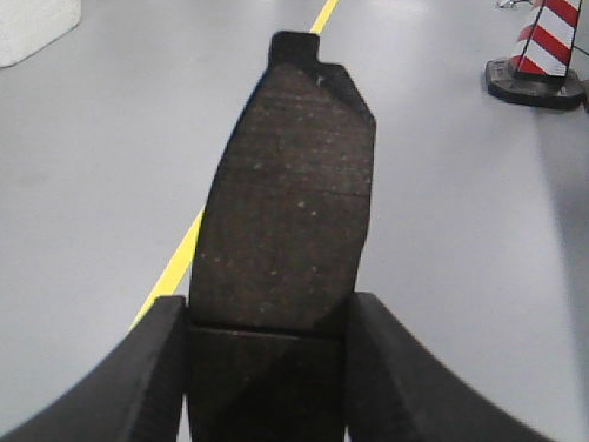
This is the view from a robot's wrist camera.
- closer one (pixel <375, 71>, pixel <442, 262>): pixel <442, 262>
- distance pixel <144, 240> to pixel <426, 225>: 0.84 m
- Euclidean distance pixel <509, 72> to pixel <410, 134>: 0.64 m
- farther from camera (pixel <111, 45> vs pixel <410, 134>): pixel <111, 45>
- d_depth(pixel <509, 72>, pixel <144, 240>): 0.87 m
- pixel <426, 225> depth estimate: 1.78 m
